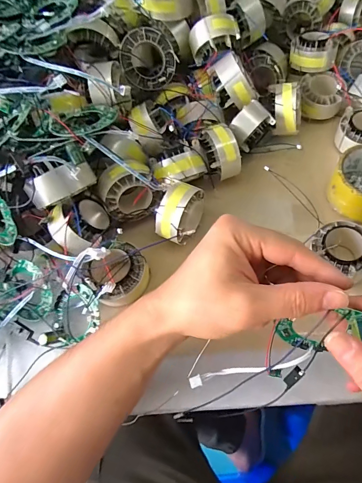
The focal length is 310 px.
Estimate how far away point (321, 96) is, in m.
0.439
